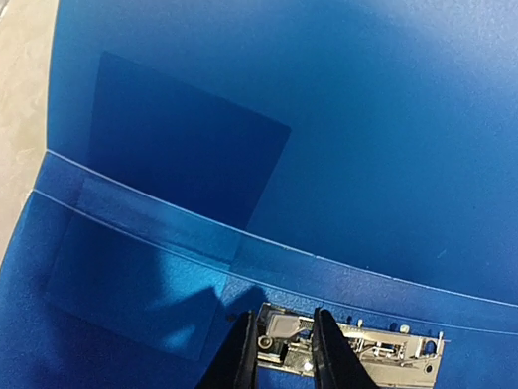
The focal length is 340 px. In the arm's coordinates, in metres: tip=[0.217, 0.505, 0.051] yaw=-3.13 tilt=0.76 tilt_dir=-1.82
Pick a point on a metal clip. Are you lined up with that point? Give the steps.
Metal clip: pixel (388, 353)
Going straight down, the gripper lands at: (261, 305)
Offset right in the picture ≈ 0.059 m
Offset up in the picture ≈ -0.030 m
Picture right, in the arm's axes = (cos(yaw), sin(yaw)) = (cos(-3.13), sin(-3.13)) = (-1.000, -0.012)
Picture up, in the arm's axes = (-sin(yaw), cos(yaw)) = (0.012, -1.000)
Move = offset right × picture right + offset up × picture up = 0.059 × (-1.000, -0.012) + (-0.030) × (0.012, -1.000) = (-0.059, 0.029) m
New position = tip + move = (0.217, 0.505) + (-0.059, 0.029) = (0.158, 0.534) m
Distance to move = √((-0.059)² + 0.029²) = 0.066 m
Lined up (within 0.02 m)? 0.066 ≥ 0.02, so no
